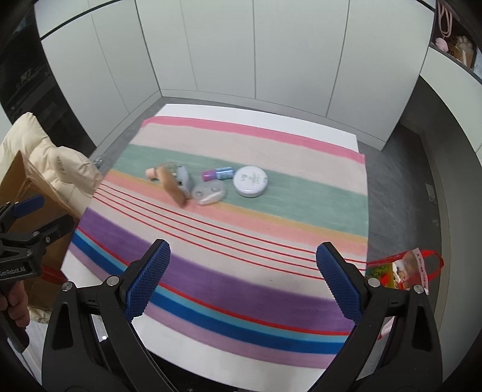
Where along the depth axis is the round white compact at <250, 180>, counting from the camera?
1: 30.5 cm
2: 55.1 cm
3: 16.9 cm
1
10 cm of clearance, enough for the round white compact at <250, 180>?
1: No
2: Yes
2
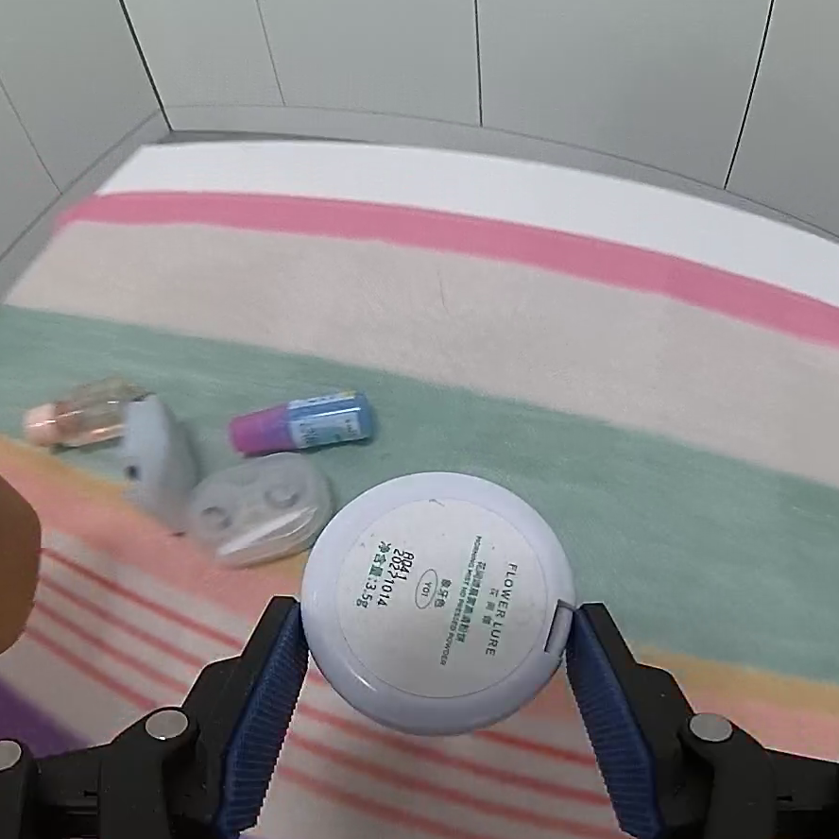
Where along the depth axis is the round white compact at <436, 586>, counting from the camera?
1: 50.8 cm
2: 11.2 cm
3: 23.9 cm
2
